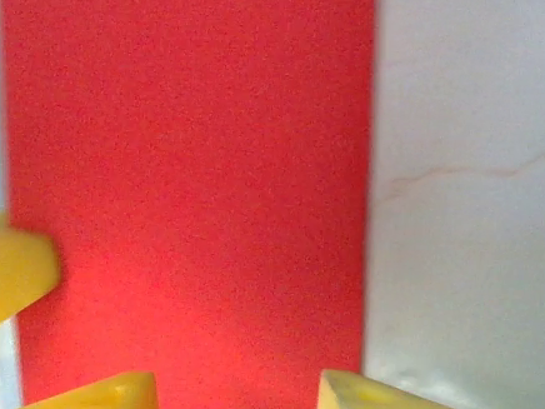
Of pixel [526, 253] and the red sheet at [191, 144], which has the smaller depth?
pixel [526, 253]
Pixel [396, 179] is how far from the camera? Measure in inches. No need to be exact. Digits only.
4
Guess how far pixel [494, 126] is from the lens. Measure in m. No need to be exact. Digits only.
0.09
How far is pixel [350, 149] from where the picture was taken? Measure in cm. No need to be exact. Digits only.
11
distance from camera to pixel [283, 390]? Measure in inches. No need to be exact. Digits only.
5
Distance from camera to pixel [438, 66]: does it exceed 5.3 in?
No.
